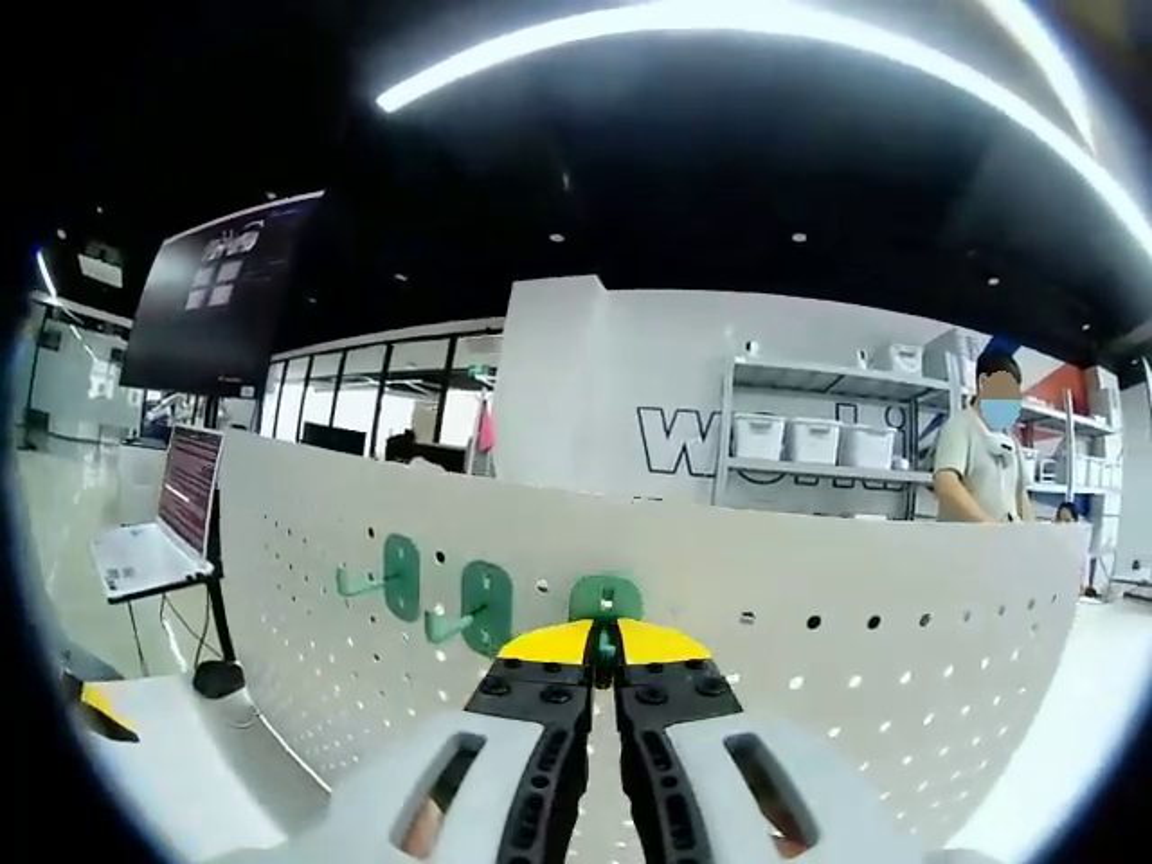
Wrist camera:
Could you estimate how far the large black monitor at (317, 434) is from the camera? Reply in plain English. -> Its depth is about 236.0 cm.
